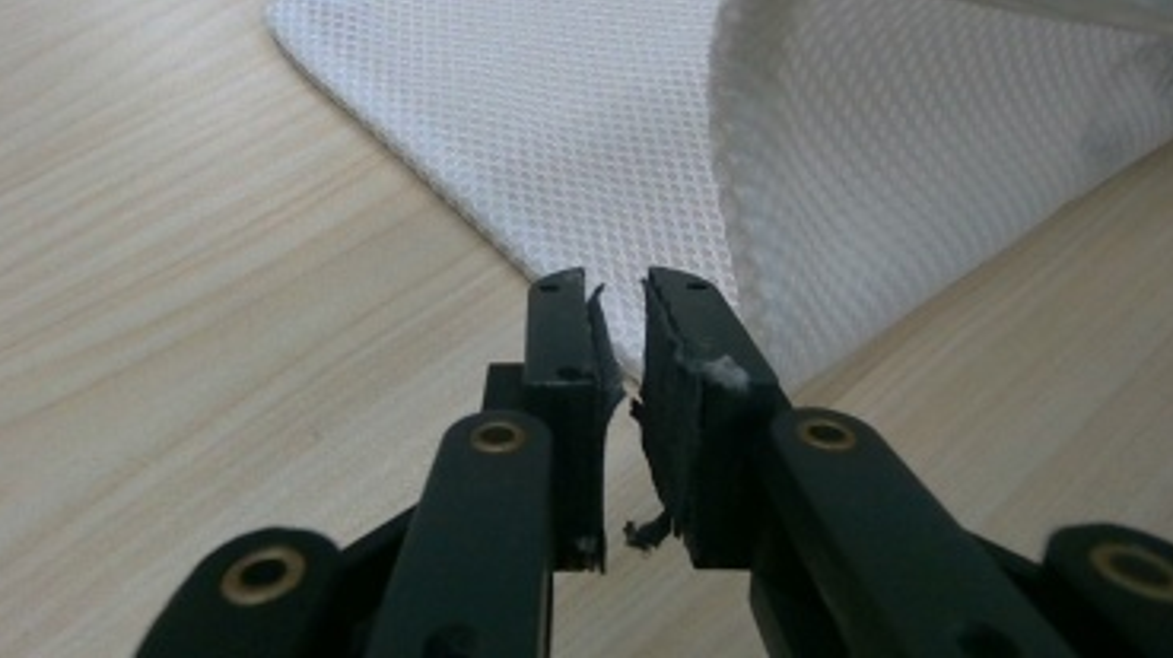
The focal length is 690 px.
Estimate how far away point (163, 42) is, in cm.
21.5
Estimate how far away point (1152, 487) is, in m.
0.153
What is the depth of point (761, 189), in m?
0.131
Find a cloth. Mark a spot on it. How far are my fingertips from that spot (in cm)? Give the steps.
Where the fingertips would meet: pixel (621, 322), depth ≈ 11.4 cm
Cloth: pixel (678, 141), depth ≈ 19.9 cm
Forward = object depth - fingertip depth = 19.9 - 11.4 = 8.5 cm
Right of the fingertips ≈ 2.4 cm
Down from the fingertips ≈ -4.7 cm
Total distance = √(forward² + right² + down²) = √(8.5² + 2.4² + (-4.7)²) = 10.0 cm
